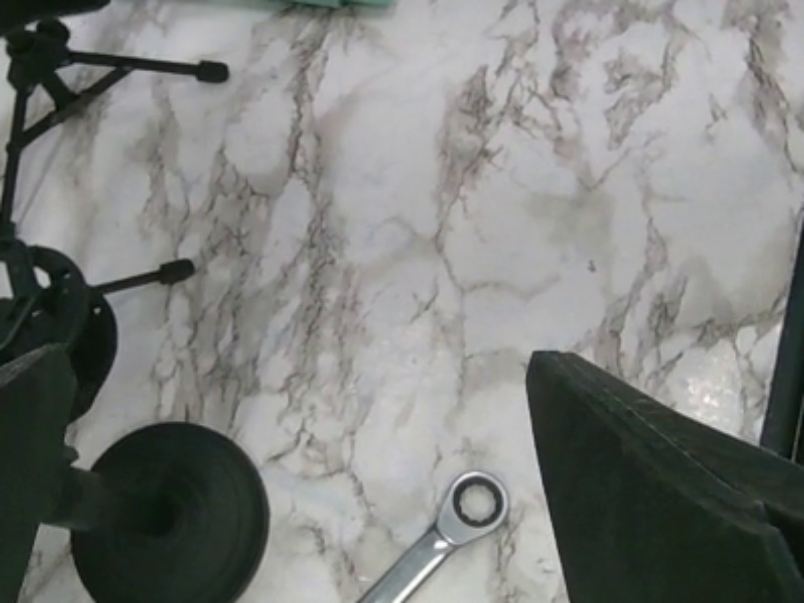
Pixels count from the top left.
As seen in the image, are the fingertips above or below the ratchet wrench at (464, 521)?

above

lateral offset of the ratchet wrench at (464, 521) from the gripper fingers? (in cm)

7 centimetres right

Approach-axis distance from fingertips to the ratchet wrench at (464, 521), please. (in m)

0.08 metres

